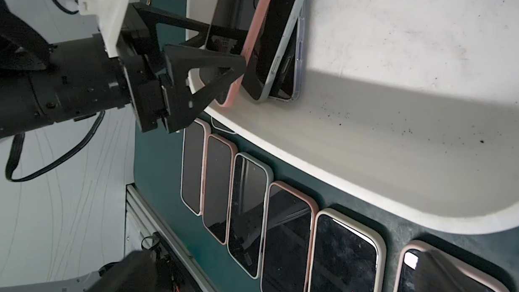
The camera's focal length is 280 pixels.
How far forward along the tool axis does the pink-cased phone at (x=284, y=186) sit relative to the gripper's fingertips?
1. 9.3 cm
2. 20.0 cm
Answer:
2
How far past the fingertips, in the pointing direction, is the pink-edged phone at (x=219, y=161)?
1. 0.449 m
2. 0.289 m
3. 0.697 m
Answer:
2
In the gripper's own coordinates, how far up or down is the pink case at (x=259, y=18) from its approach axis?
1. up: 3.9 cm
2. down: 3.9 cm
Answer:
1
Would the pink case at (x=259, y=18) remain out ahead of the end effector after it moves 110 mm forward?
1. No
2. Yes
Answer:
2
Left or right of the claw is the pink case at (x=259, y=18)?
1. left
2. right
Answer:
1
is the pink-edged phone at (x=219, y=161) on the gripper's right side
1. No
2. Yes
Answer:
1
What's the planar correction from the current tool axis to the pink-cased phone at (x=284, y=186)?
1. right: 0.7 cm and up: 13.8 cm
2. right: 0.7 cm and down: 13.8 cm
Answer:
2
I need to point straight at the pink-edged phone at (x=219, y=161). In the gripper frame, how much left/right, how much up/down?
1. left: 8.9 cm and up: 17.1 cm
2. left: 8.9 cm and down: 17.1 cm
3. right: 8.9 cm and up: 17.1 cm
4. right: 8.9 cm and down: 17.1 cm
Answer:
2
